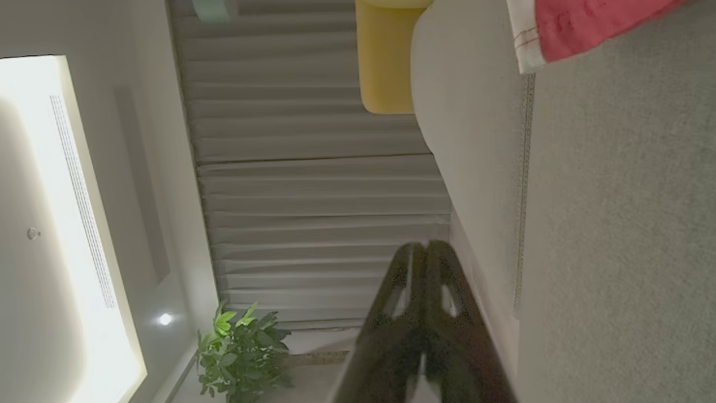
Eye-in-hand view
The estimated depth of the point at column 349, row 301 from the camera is 4.23 metres.
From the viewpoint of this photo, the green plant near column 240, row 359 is 3.45 metres away.
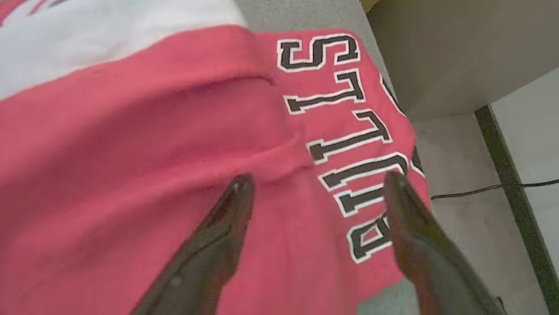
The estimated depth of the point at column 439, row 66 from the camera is 0.51 metres.
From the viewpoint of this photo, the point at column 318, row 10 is 0.26 metres away.
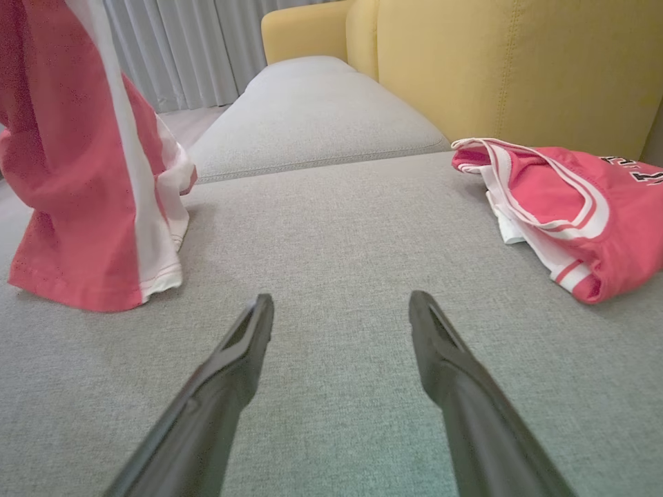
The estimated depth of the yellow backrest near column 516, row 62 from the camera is 0.53 metres.
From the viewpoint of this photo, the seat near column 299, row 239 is 0.28 metres away.
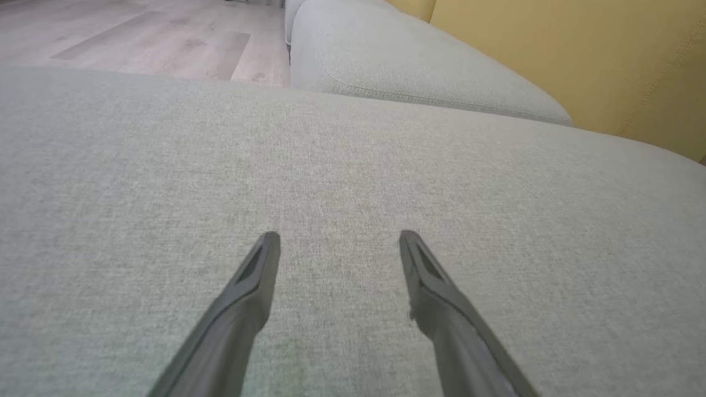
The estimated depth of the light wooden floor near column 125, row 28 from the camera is 1.65 metres.
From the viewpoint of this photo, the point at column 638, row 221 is 0.23 metres away.
